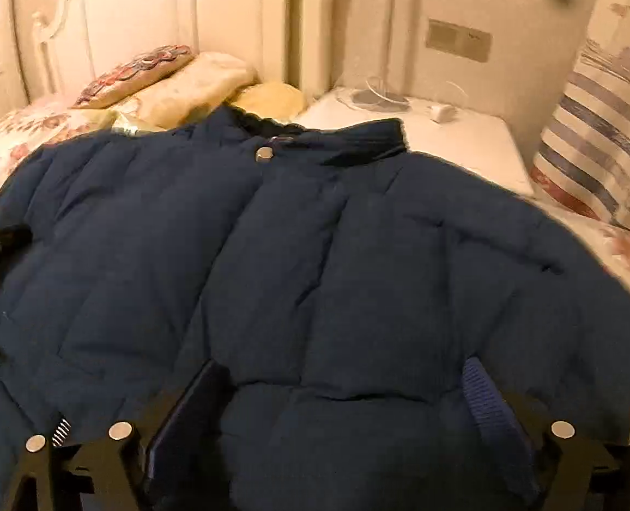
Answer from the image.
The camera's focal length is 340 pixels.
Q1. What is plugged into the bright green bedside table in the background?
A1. The bedside table is white rather than bright green, and some white cables rest on it.

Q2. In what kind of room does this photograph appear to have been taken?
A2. It appears to have been taken in a bedroom.

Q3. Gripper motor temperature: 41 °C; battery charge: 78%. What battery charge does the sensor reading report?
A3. 78%

Q4. I need to know which is nearer the camera, the navy puffer jacket at <320, 263> or pixel <264, 182>.
A4. navy puffer jacket at <320, 263>

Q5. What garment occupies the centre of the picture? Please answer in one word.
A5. Jacket

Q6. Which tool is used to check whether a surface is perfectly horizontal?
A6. A spirit level

